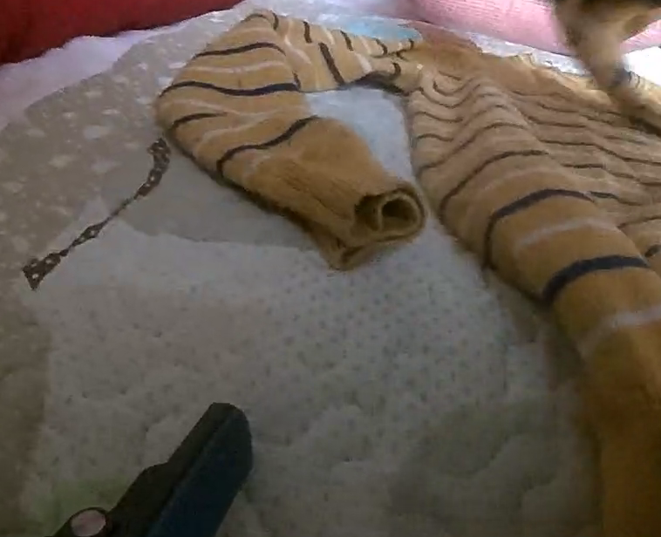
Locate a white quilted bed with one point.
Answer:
column 311, row 335
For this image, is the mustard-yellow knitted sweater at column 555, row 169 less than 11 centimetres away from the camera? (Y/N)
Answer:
N
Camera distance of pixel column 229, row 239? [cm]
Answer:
That's 18.2 centimetres.
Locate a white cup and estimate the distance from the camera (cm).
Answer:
I don't see any white cup in this image.
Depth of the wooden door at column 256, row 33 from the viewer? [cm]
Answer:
I can't answer that: there isn't a wooden door in the photo.
